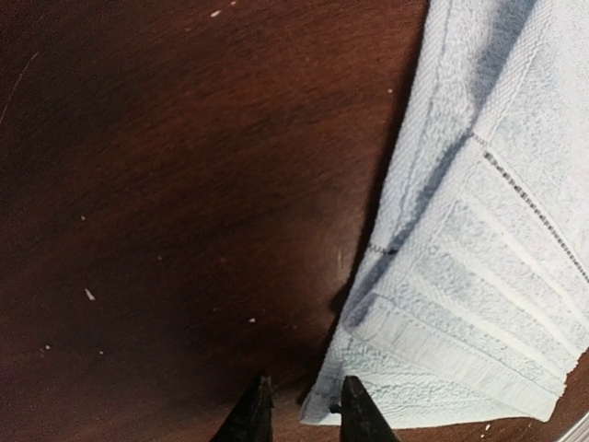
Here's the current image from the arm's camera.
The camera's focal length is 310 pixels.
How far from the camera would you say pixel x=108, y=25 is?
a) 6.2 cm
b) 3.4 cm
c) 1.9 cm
a) 6.2 cm
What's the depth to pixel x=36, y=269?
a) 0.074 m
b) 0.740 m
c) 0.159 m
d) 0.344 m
a) 0.074 m
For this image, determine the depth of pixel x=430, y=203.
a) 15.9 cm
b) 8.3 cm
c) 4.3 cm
b) 8.3 cm
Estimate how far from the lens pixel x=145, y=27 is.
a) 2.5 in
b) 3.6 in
a) 2.5 in
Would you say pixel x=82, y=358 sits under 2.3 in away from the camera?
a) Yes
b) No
b) No
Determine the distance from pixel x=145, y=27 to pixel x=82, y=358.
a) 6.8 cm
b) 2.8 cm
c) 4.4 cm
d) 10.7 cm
d) 10.7 cm
